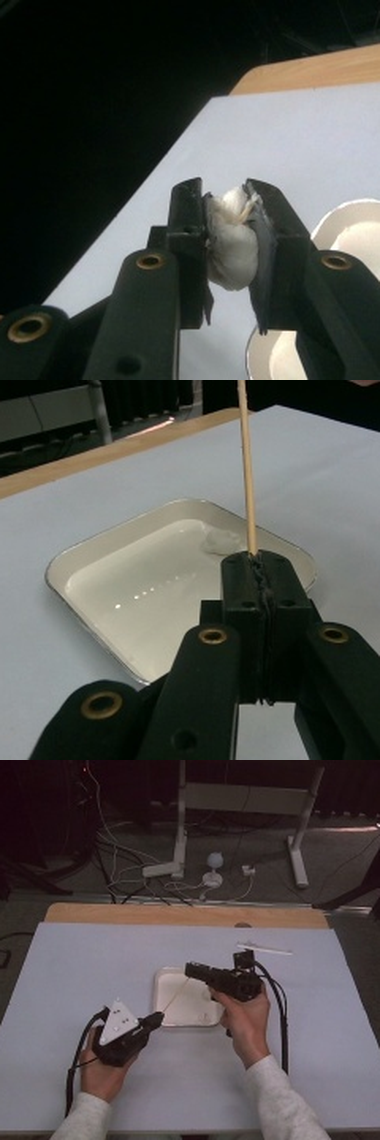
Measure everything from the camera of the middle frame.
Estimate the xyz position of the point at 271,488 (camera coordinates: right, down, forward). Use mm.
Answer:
(87, -87, 360)

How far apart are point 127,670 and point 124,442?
417 mm

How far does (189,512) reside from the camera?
0.32 metres

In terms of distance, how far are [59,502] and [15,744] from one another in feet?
0.79

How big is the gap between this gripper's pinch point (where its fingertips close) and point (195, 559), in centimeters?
16.4

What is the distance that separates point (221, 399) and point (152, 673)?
135.7 centimetres

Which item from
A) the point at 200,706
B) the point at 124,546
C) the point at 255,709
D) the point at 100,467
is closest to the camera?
the point at 200,706

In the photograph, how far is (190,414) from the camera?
8.011 ft

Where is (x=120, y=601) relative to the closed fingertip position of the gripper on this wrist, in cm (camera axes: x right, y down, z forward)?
(-6.7, 1.4, 13.4)

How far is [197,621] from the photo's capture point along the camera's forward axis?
226 millimetres

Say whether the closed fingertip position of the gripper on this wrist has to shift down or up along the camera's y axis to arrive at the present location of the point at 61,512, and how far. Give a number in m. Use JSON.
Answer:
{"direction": "up", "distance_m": 0.063}

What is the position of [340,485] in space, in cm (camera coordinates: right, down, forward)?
(16.3, -9.2, 35.7)

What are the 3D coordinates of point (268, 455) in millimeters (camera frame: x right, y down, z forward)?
(98, -143, 421)

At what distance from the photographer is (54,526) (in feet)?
1.06

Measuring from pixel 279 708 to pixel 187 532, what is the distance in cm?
17.0

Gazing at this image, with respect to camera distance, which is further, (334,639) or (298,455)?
(298,455)

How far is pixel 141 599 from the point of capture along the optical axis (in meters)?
0.25

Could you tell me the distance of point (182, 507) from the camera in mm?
313

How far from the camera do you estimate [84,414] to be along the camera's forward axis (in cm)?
167.3

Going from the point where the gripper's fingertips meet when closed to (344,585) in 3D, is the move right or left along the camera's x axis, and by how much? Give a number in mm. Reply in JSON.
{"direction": "right", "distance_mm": 95}

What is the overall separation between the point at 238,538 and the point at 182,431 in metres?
0.32

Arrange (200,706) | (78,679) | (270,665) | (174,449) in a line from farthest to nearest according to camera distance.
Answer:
(174,449) > (78,679) > (270,665) > (200,706)

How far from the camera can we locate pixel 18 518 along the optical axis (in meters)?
0.34

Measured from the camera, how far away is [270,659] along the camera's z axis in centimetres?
7.9

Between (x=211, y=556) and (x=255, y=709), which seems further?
(x=211, y=556)

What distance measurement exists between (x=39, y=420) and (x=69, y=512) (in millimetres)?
1488

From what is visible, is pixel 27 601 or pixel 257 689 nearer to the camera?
pixel 257 689
